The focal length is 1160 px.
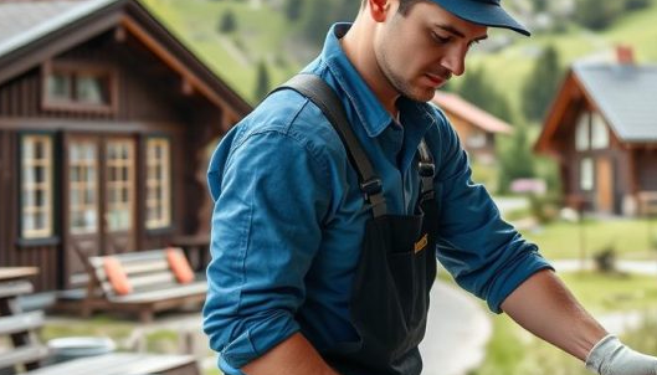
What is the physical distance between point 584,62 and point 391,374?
29.8m

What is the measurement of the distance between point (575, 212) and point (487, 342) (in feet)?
55.0

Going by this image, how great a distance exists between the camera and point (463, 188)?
283cm

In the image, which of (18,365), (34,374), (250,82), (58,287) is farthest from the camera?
(250,82)

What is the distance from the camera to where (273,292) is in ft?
7.24

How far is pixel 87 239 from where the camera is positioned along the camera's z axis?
16.3 m

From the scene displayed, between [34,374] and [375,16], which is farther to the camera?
[34,374]

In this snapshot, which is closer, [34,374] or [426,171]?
[426,171]

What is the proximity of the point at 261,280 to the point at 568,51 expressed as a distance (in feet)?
258

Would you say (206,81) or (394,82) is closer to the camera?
(394,82)

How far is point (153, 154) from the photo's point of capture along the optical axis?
17605mm

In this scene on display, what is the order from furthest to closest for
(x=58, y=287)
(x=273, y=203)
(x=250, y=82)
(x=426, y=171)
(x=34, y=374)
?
(x=250, y=82), (x=58, y=287), (x=34, y=374), (x=426, y=171), (x=273, y=203)

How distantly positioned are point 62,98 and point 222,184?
13832 millimetres

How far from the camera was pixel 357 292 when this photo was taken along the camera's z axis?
2.39 metres

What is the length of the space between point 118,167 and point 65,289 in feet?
6.68

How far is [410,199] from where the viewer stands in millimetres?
2588

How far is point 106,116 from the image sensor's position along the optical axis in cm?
1656

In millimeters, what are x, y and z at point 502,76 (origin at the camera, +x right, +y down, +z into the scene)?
(11053, -7088, 73184)

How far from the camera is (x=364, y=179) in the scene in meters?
2.38

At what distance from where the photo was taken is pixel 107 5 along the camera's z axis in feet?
48.9

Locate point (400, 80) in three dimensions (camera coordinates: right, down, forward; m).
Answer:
(0.15, -0.22, 2.42)

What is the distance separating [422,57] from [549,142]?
106 feet

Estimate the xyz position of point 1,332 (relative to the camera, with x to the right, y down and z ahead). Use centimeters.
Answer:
(-245, 109, 904)
